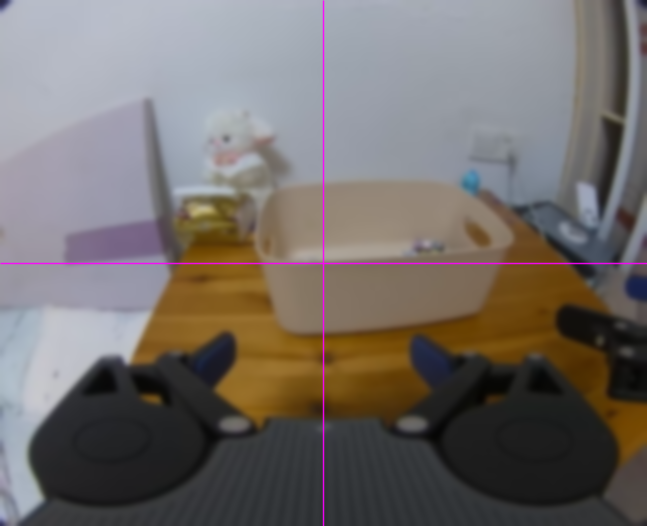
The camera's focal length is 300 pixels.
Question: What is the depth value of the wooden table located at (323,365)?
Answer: Approximately 31.7 centimetres.

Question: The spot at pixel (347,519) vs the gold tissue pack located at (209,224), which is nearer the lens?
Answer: The spot at pixel (347,519).

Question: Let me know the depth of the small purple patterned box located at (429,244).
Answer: Approximately 46.2 centimetres.

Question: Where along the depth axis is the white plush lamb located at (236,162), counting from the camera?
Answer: Approximately 55.4 centimetres.

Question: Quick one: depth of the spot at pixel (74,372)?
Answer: Approximately 55.4 centimetres.

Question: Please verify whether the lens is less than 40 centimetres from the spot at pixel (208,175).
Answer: No.

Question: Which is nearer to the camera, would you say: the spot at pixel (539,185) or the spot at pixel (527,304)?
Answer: The spot at pixel (527,304).

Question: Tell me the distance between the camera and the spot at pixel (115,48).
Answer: Approximately 45.1 centimetres.

